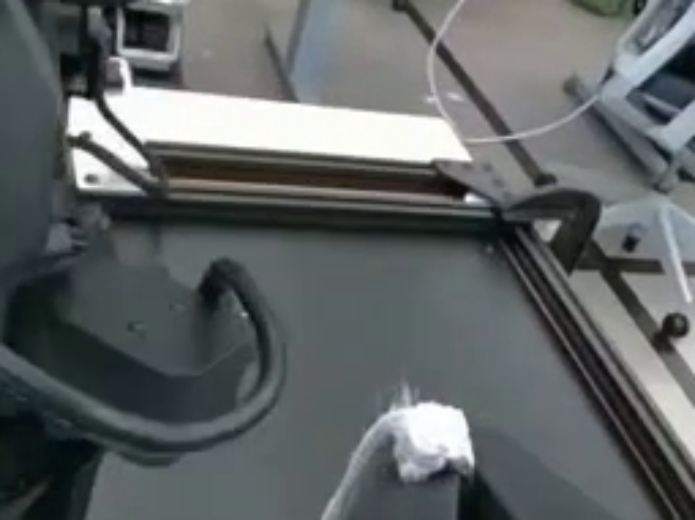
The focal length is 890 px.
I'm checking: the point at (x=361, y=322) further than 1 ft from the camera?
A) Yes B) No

A

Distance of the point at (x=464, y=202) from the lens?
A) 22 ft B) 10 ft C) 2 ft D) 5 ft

C

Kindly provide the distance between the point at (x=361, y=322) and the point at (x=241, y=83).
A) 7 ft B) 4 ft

A

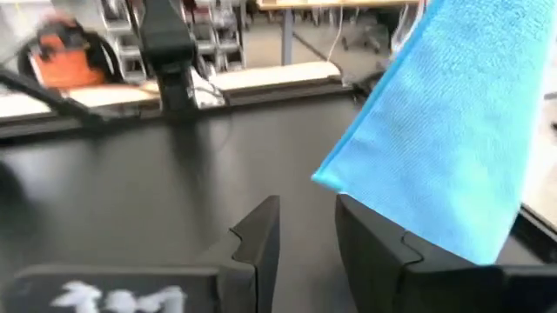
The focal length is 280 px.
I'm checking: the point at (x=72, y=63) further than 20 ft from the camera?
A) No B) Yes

A

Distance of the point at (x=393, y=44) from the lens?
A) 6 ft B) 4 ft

A

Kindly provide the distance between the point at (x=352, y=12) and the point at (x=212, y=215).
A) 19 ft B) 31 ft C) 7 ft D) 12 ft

D

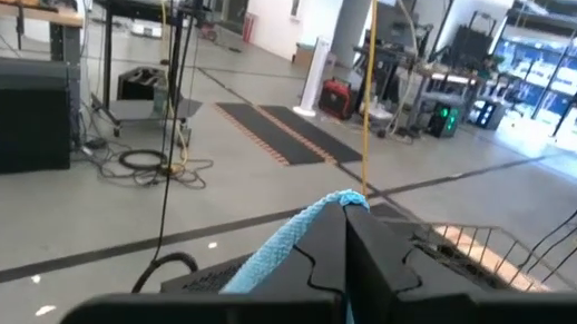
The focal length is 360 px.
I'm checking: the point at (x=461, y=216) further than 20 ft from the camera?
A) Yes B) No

B

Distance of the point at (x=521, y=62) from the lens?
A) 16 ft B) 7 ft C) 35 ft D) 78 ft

A

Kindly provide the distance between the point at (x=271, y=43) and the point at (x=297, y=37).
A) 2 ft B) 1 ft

A

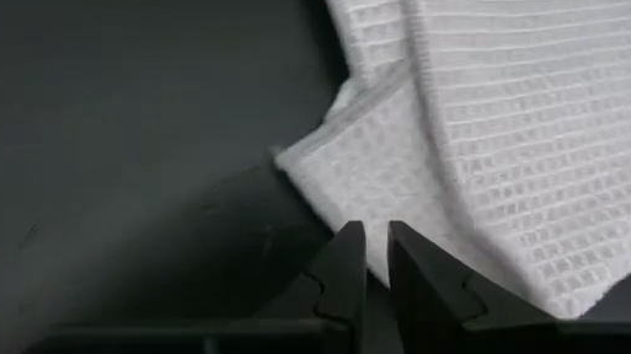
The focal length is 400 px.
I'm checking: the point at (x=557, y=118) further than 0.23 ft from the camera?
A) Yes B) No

A

